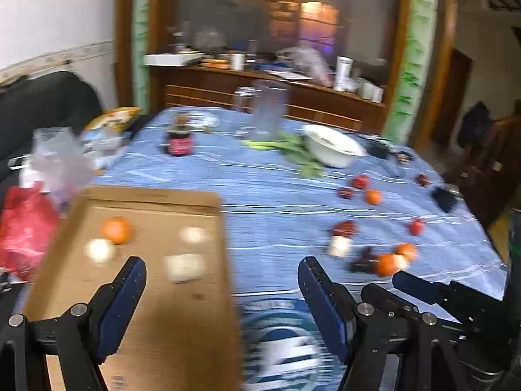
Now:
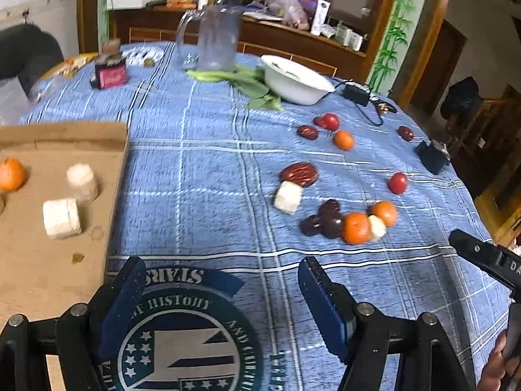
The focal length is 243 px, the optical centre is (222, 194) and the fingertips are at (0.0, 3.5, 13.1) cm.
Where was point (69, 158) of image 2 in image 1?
[169, 218]
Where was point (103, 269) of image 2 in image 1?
[225, 304]
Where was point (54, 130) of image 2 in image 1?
[153, 194]
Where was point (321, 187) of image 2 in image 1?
[361, 237]
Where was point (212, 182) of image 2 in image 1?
[284, 239]
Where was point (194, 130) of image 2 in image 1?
[263, 197]
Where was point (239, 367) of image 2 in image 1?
[320, 360]
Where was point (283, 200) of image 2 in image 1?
[336, 249]
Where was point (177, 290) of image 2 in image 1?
[275, 314]
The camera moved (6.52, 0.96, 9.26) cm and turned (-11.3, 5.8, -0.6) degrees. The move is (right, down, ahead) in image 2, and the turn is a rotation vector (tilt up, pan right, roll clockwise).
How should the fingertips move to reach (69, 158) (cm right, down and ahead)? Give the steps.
In image 1: (169, 218)
Lens distortion: too large to triangulate
Depth by eye: about 23.5 cm
Right of the camera: about -17.5 cm
Down from the camera: about -4.2 cm
From the fingertips = (right, down, depth) - fingertips = (-17.5, -4.2, 23.5) - (0.0, 3.5, 13.1) = (-17.5, -7.7, 10.4) cm
If I closed now, would that point be between the fingertips? no
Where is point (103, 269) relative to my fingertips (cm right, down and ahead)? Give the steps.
In image 1: (225, 304)
Lens distortion: too large to triangulate
Depth by eye: about 14.5 cm
Right of the camera: about -8.1 cm
Down from the camera: about 5.1 cm
From the fingertips = (right, down, depth) - fingertips = (-8.1, 5.1, 14.5) - (0.0, 3.5, 13.1) = (-8.1, 1.6, 1.4) cm
If I closed now, would that point be between the fingertips? no
